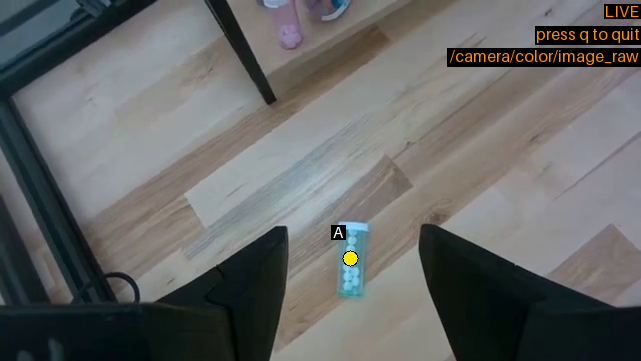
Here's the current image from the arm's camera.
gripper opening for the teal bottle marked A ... 2.5 centimeters
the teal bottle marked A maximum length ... 6.5 centimeters
